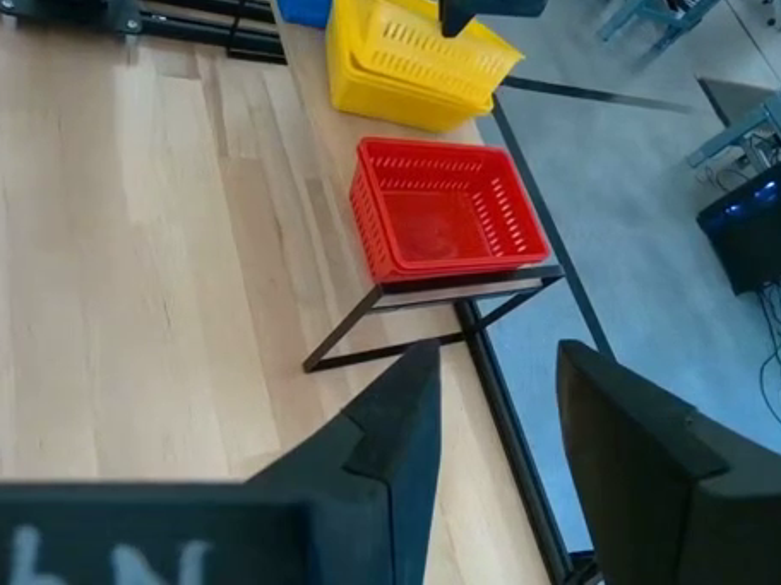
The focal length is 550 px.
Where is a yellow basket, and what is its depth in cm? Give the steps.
Pixel: (459, 65)
Opposite edges: (350, 14), (503, 79)
Size in pixels = sqrt((503 - 350)**2 + (79 - 14)**2) = 166 px
Real size ~ 15.5 cm
Depth = focal length * real size / size in pixels = 550 * 15.5 / 166 = 51.4 cm
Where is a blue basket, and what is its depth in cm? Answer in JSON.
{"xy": [300, 2], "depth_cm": 52.8}
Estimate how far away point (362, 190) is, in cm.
44.1
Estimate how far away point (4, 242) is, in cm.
46.0
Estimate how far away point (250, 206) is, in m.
0.598
